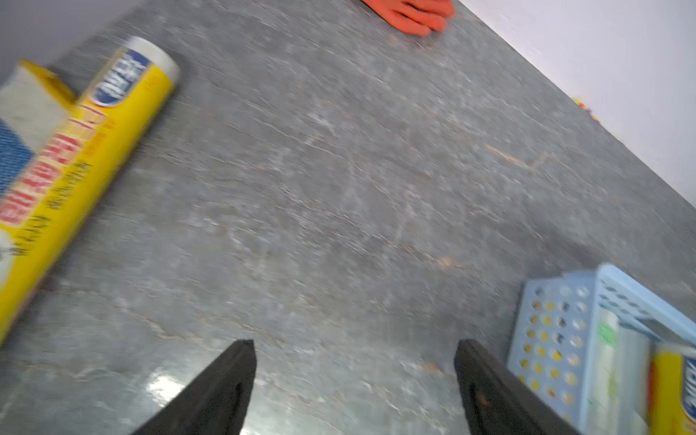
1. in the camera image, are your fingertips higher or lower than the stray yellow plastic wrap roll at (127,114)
The fingertips are lower in the camera image.
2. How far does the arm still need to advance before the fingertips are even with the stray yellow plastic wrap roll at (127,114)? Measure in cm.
15.2 centimeters along the approach axis.
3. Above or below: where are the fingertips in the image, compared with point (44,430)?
The fingertips appear above point (44,430) in the image.
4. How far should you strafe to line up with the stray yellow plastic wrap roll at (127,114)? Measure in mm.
For the stray yellow plastic wrap roll at (127,114): 184 millimeters to the left.
